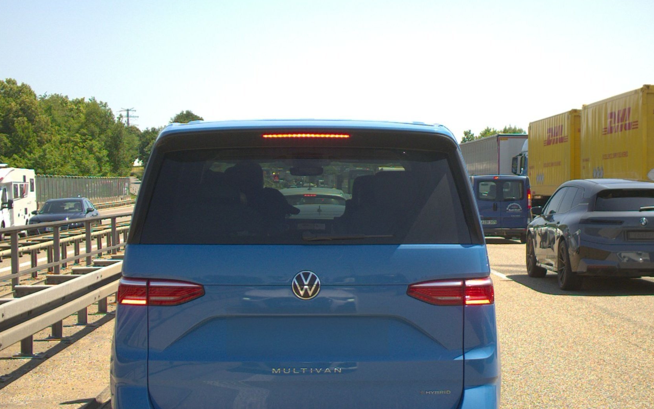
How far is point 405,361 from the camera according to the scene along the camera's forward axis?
6.10 meters

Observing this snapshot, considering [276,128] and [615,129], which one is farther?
[615,129]

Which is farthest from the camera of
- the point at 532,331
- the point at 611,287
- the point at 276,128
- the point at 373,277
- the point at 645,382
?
the point at 611,287

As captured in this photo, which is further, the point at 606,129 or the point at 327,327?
the point at 606,129

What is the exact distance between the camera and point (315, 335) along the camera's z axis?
20.0ft

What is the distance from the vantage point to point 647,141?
33186 mm

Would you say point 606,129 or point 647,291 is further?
point 606,129

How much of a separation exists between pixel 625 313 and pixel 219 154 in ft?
37.5

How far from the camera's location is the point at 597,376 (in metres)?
11.1

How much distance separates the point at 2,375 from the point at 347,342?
492 centimetres

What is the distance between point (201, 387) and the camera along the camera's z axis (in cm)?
608

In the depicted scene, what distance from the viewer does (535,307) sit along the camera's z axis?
17541 millimetres

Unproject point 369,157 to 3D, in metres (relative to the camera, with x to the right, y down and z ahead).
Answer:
(0.20, -0.22, 6.21)

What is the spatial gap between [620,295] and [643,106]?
15.1 m

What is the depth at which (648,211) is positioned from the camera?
19.5m

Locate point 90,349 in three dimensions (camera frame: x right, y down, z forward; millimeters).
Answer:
(-2131, 1296, 12126)

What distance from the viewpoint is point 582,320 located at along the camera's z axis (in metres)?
15.9

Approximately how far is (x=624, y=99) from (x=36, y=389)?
2820 centimetres

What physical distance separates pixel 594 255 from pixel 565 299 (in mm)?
1146

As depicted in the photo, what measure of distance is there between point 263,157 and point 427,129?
3.34ft

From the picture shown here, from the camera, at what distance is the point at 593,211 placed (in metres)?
20.0

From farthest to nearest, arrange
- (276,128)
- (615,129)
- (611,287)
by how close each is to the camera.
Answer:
(615,129) → (611,287) → (276,128)

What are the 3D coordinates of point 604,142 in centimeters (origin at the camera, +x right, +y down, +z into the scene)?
(792, -174, 3822)
